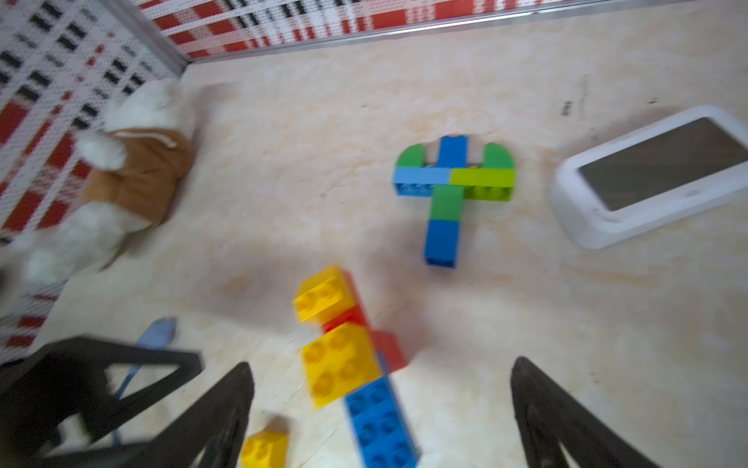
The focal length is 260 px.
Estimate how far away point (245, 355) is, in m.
0.31
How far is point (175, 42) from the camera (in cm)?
60.7
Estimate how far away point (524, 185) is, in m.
0.29
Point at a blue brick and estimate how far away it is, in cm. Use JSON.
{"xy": [380, 428], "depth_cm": 16.1}
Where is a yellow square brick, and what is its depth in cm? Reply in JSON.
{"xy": [263, 451], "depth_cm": 24.3}
